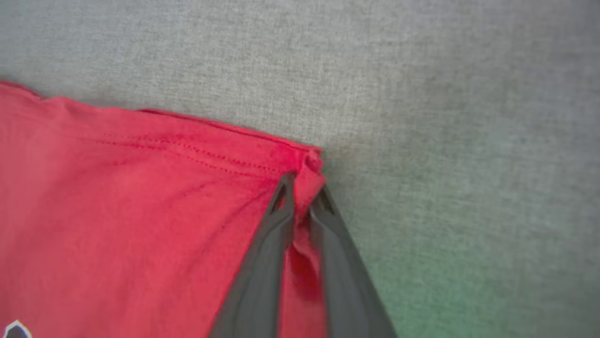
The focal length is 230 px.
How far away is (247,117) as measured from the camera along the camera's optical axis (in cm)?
12.3

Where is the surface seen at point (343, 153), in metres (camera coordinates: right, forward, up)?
(0.022, 0.110, 0.006)

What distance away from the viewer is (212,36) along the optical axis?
121 millimetres

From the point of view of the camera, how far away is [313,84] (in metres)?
0.114

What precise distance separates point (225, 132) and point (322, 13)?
77 mm

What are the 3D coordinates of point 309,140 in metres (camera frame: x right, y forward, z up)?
(0.005, 0.116, 0.013)

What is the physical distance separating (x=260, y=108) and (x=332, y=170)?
0.050m

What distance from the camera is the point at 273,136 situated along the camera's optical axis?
0.118m

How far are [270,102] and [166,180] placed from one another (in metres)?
0.069

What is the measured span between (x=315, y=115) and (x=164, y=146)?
88 millimetres

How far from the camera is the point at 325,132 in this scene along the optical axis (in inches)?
4.49

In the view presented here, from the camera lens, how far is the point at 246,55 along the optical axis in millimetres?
121

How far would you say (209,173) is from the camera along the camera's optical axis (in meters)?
0.121

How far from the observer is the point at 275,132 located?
0.393 feet

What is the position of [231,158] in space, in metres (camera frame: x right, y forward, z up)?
(-0.036, 0.122, 0.004)

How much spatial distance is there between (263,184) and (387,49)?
0.281 feet

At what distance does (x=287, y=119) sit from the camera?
0.389ft

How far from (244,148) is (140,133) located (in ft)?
0.195
